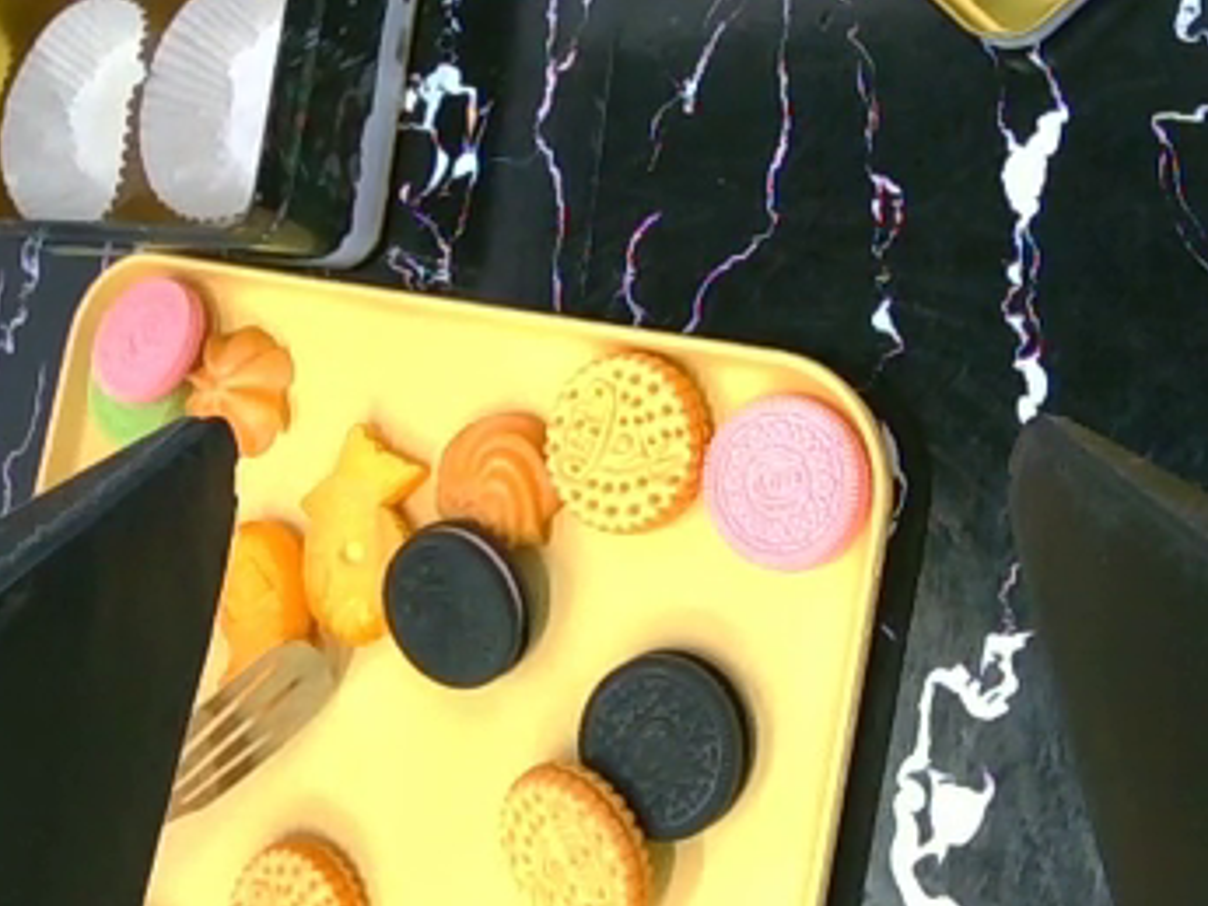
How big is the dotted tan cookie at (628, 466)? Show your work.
Real size ≈ 4.6 cm
Edges: (628, 355), (628, 529)
Size in pixels = 529 - 355 = 174 px
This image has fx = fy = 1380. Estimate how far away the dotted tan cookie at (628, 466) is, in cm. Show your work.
Depth = focal length × real size / size in pixels = 1380 × 4.6 / 174 = 36.5 cm
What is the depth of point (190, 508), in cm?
13.5
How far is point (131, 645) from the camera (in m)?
0.119
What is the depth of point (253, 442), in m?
0.442
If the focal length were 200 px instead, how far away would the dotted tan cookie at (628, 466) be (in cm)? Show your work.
Depth = focal length × real size / size in pixels = 200 × 4.6 / 174 = 5.3 cm
